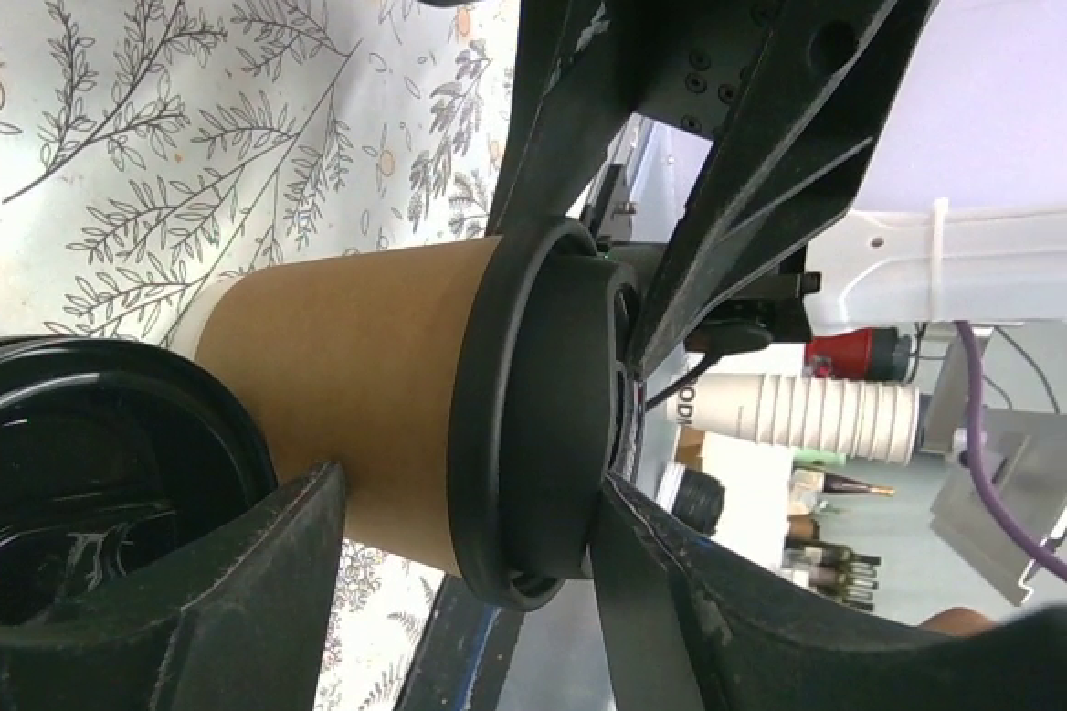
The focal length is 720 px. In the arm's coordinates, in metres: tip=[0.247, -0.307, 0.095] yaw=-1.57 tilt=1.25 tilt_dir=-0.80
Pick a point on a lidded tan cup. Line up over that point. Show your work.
Lidded tan cup: pixel (357, 406)
Spot straight below the gripper: (177, 442)
Offset right in the image ≈ -0.010 m (as if seen from straight overhead; perspective puts the point's pixel right of the landing spot)
Offset up in the image ≈ 0.016 m
Image right, in the arm's axes = (cos(yaw), sin(yaw)) = (cos(-1.57), sin(-1.57)) = (0.001, -1.000)
Image up, in the arm's axes = (-sin(yaw), cos(yaw)) = (1.000, 0.001)
Move = offset right · image right + offset up · image up = -0.010 · (0.001, -1.000) + 0.016 · (1.000, 0.001) = (0.016, 0.010) m
New position = tip + move = (0.247, -0.307) + (0.016, 0.010) = (0.263, -0.297) m
Distance to move = √(0.016² + 0.010²) = 0.019 m
Lined up before the move (within 0.02 m)? 0.019 < 0.02, so yes
